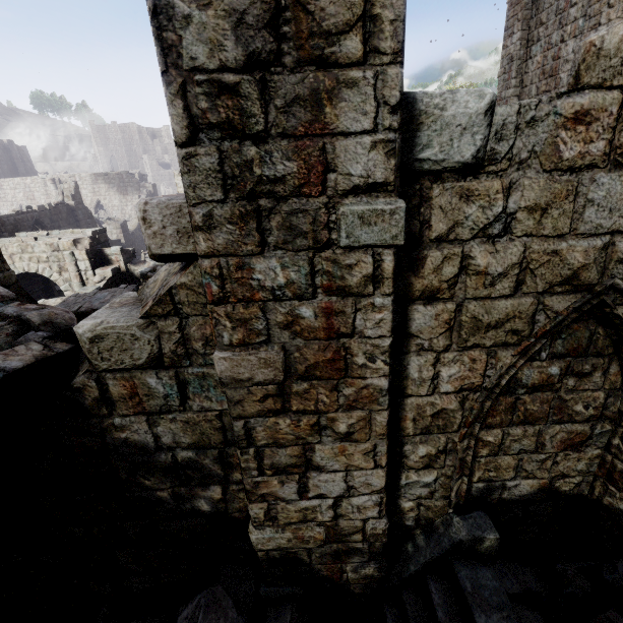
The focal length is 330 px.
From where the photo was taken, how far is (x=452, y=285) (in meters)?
2.59

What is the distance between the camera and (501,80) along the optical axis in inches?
575

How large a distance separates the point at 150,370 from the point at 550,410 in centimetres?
404

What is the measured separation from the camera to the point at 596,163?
7.38ft

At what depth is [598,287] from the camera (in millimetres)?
2609

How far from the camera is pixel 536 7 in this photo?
41.3 feet

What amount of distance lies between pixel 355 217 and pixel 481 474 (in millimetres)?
3549

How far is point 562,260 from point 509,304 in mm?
498

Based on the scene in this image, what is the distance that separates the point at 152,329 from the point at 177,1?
81.9 inches

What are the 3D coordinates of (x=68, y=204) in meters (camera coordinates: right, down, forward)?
(-17.07, -7.51, 22.97)

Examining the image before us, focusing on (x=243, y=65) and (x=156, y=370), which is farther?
(x=156, y=370)

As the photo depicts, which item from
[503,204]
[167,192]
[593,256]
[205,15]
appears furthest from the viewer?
[167,192]

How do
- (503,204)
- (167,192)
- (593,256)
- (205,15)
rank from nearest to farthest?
(205,15), (503,204), (593,256), (167,192)

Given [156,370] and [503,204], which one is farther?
[156,370]

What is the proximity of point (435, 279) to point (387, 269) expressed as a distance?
626 mm

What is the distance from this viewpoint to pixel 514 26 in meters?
13.4

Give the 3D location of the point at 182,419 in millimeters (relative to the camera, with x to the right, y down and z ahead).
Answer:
(-1198, 1001, 3054)

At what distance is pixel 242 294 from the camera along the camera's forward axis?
2.21 m

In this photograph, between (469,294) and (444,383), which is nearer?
(469,294)

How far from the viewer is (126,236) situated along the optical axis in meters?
30.0

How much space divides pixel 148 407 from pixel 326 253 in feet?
7.18

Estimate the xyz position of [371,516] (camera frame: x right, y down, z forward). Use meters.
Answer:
(0.58, 1.98, 3.16)

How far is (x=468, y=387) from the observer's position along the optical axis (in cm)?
300
